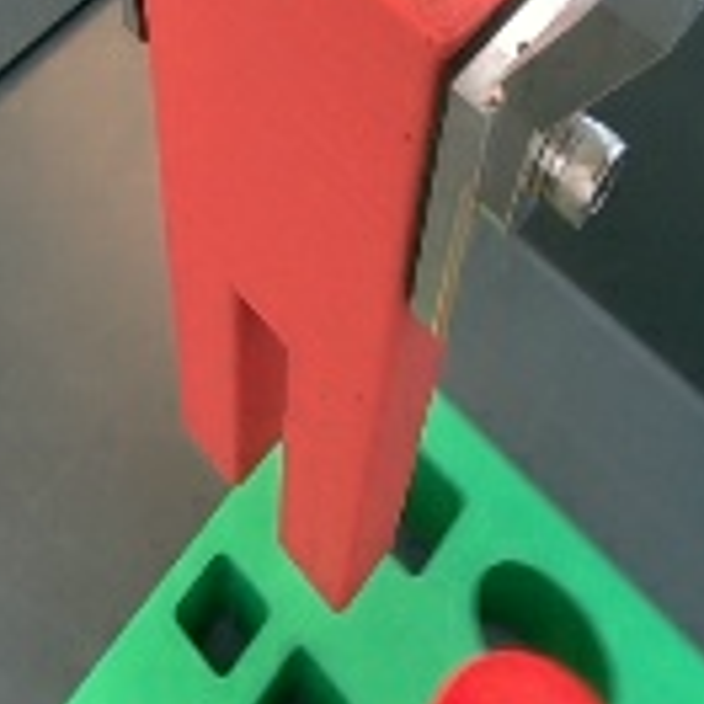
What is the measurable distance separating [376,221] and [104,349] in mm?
293

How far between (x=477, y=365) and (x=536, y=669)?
21.7 centimetres

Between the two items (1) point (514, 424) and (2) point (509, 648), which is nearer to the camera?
(2) point (509, 648)

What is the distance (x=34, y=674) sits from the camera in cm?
33.5

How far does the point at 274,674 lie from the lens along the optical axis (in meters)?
0.300

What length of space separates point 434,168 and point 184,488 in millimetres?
277

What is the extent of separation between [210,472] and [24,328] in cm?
11.0

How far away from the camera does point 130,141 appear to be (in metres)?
0.447

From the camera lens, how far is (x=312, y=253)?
0.148m

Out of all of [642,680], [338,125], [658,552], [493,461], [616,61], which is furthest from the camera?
[658,552]

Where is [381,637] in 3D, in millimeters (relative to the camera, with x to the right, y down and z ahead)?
(10, 77, 309)

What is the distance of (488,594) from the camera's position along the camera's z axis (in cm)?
34.5

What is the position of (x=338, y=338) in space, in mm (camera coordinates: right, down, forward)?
(-3, -2, 156)

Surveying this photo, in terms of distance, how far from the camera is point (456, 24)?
0.105 m

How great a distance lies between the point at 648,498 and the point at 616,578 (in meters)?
0.082

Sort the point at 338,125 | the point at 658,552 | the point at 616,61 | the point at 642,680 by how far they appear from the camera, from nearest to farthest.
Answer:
the point at 616,61 < the point at 338,125 < the point at 642,680 < the point at 658,552

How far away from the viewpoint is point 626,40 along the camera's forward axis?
95 mm

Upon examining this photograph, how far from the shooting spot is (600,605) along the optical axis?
12.74 inches

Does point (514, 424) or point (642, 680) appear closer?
point (642, 680)

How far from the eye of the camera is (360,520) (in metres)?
0.193

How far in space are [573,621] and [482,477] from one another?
5.2cm

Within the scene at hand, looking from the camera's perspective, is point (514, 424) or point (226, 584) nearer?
point (226, 584)

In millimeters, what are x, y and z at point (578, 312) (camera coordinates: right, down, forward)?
(114, -16, 437)
